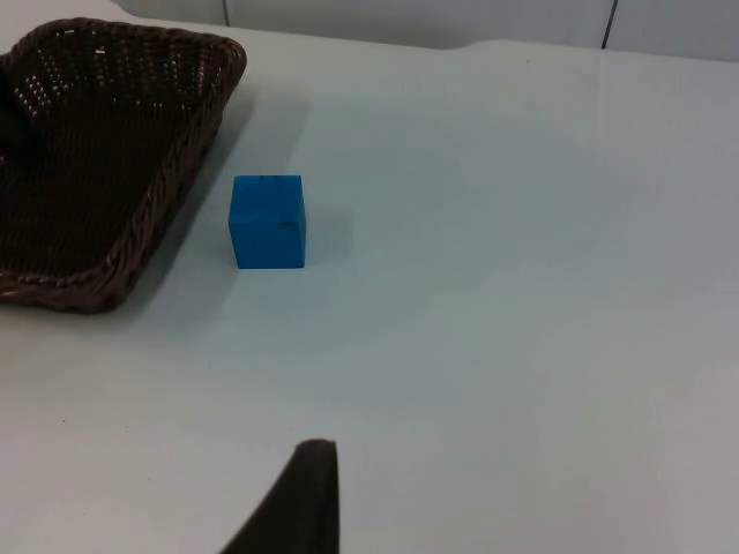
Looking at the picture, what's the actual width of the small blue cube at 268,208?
Around 0.051 meters.

